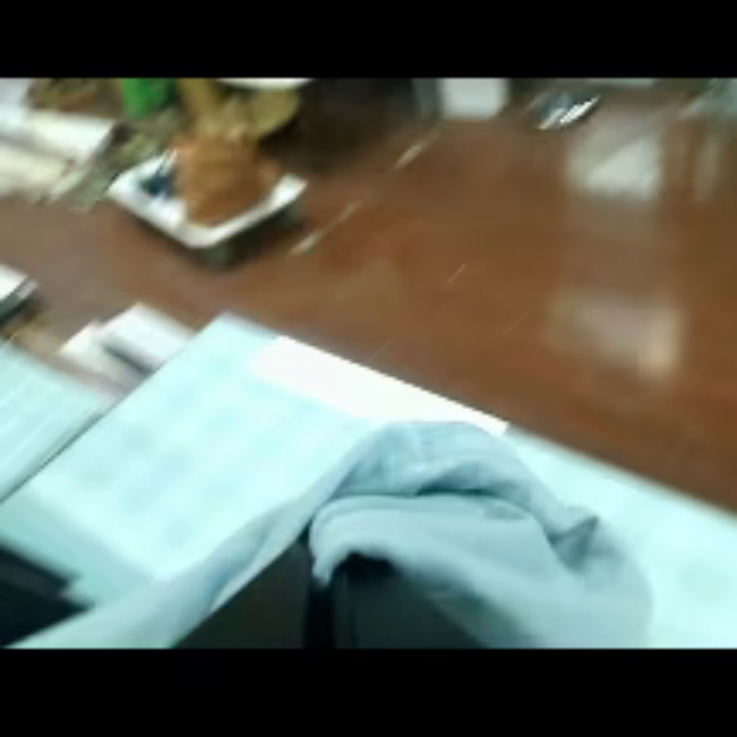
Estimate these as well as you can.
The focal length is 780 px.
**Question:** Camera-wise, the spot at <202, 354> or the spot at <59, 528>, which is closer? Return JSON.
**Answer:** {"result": "spot at <59, 528>"}

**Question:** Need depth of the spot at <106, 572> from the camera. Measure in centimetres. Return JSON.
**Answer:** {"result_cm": 79.0}

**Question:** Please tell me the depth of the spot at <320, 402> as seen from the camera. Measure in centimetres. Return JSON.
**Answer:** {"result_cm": 92.8}

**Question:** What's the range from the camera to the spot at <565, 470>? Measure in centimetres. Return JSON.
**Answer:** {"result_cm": 80.0}

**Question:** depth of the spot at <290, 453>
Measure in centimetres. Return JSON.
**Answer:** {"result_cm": 87.4}

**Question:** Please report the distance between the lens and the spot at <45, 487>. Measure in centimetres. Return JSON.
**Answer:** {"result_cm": 89.5}

